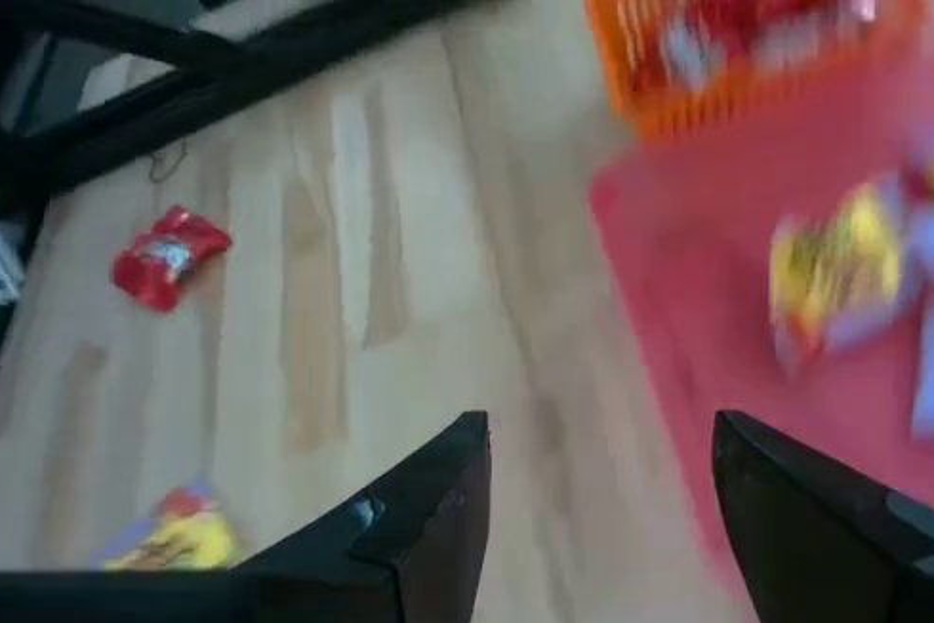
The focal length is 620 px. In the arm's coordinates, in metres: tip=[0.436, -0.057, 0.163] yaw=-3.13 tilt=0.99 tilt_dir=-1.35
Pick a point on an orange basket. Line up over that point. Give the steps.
Orange basket: pixel (666, 107)
Where the gripper would land: (715, 613)
Gap right in the picture ≈ 0.012 m (measured in the arm's xy plane; from this camera angle, the point appears left of the landing spot)
Gap up in the picture ≈ 0.255 m
Picture right, in the arm's axes = (cos(yaw), sin(yaw)) = (cos(-3.13), sin(-3.13)) = (-1.000, -0.012)
Picture up, in the arm's axes = (-sin(yaw), cos(yaw)) = (0.012, -1.000)
Move = gap right · picture right + gap up · picture up = 0.012 · (-1.000, -0.012) + 0.255 · (0.012, -1.000) = (-0.009, -0.255) m
Target = tip + move = (0.436, -0.057) + (-0.009, -0.255) = (0.427, -0.312) m
Length of the move = √((-0.009)² + (-0.255)²) = 0.255 m
Lined up before moving (within 0.02 m)? 0.255 ≥ 0.02, so no
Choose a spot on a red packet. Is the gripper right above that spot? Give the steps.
Red packet: pixel (170, 250)
Where the gripper would land: (715, 613)
Gap right in the picture ≈ -0.340 m
Gap up in the picture ≈ 0.248 m
Picture right, in the arm's axes = (cos(yaw), sin(yaw)) = (cos(-3.13), sin(-3.13)) = (-1.000, -0.012)
Picture up, in the arm's axes = (-sin(yaw), cos(yaw)) = (0.012, -1.000)
Move = gap right · picture right + gap up · picture up = -0.340 · (-1.000, -0.012) + 0.248 · (0.012, -1.000) = (0.343, -0.244) m
Target = tip + move = (0.436, -0.057) + (0.343, -0.244) = (0.779, -0.301) m
Length of the move = √(0.343² + (-0.244)²) = 0.421 m
Lined up (within 0.02 m)? 0.421 ≥ 0.02, so no
